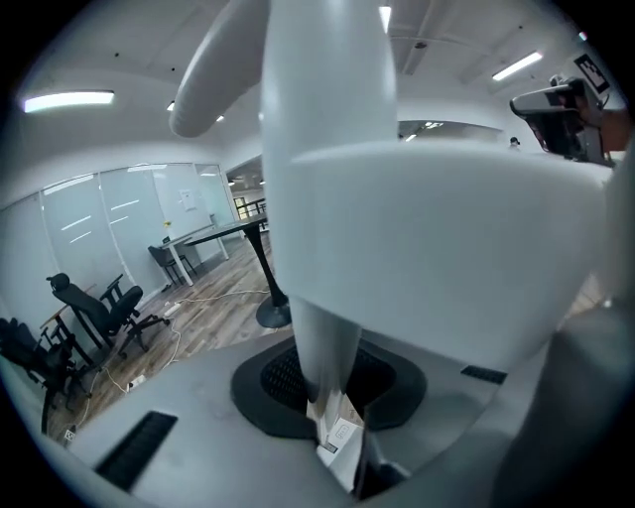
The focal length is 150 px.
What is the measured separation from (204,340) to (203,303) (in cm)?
63.5

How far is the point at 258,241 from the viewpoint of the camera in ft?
2.951

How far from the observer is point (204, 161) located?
113.19 inches

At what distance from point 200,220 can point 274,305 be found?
3.278m

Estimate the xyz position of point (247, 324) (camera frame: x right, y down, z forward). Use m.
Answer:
(-0.534, 0.526, 0.987)

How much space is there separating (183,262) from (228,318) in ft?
7.589

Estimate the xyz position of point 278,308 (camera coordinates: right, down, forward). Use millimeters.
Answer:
(-308, 404, 1059)

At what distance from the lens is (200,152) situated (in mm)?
2713

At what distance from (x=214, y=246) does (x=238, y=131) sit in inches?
122.42

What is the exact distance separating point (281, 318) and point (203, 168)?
423.1 centimetres

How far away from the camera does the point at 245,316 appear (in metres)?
1.083

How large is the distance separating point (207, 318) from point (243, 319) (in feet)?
1.376

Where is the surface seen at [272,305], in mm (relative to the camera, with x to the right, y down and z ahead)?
(-378, 409, 1131)

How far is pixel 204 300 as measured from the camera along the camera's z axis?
4.638 ft

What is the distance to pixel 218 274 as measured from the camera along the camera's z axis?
6.614 feet

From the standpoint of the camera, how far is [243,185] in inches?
184.88

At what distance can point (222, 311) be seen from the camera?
46.62 inches

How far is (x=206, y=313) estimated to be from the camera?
3.875ft
